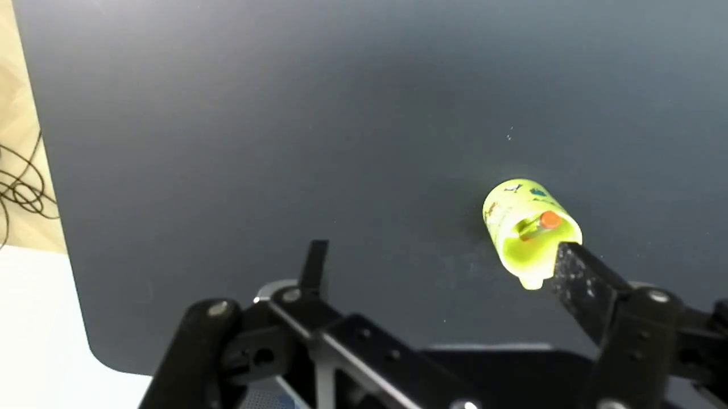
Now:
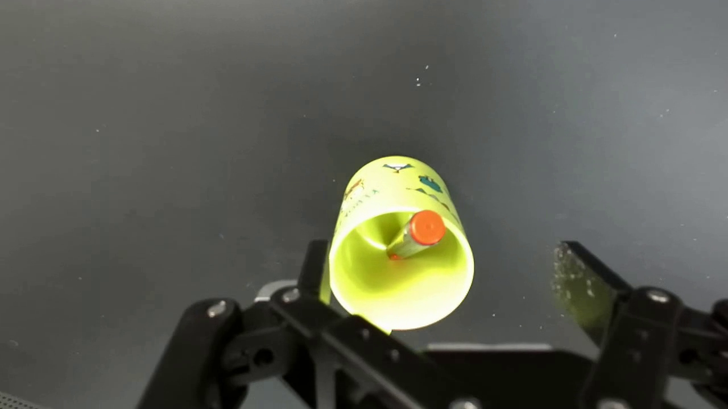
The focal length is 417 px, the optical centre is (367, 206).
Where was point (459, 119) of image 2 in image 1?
[540, 147]
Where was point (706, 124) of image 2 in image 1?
[701, 99]
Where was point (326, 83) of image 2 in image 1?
[456, 154]
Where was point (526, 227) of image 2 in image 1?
[604, 196]
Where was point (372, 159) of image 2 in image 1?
[494, 187]
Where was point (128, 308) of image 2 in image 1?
hidden
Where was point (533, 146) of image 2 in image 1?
[592, 148]
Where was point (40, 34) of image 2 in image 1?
[298, 181]
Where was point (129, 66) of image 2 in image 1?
[346, 181]
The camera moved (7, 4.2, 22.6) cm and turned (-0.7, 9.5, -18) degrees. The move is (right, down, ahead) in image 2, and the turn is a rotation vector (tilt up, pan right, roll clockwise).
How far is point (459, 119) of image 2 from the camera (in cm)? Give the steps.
Same point in image 1: (540, 147)
Lens distortion: small
Without the rotation = (540, 147) rotated by (0.7, -9.5, 18) degrees = (474, 188)
Shift in y = 188 - 119 = 69 px
Pixels from centre = 188 - 206 = -18 px
Depth = (focal length · move down - pixels from centre · move ahead) / shift = (417 · 4.2 - (-18) · 22.6) / 69 = (1751.4 - (-406.8)) / 69 = 2158.2 / 69 = 31.3 cm
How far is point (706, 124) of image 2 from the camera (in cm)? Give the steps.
Same point in image 1: (701, 99)
Lens distortion: small
Without the rotation = (701, 99) rotated by (0.7, -9.5, 18) degrees = (616, 193)
Shift in x = 616 - 706 = -90 px
Pixels from centre = 616 - 367 = 249 px
Depth = (focal length · move right - pixels from centre · move ahead) / shift = (417 · 7 - 249 · 22.6) / (-90) = (2919 - 5627.4) / (-90) = -2708.4 / (-90) = 30.1 cm
